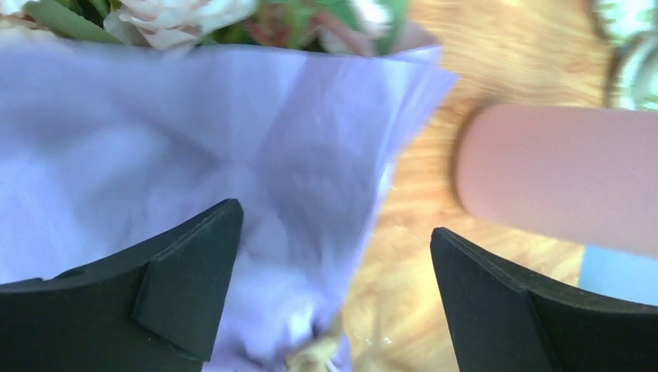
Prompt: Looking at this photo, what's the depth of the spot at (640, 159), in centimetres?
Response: 22.1 centimetres, roughly.

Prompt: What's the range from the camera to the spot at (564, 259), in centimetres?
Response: Approximately 56.0 centimetres.

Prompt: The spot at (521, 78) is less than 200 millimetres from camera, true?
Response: no

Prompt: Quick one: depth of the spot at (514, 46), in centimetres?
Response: 35.6 centimetres or so.

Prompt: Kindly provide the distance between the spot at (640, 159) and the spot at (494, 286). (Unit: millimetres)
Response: Best guess: 215 millimetres.

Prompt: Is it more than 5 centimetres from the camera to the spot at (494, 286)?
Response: yes

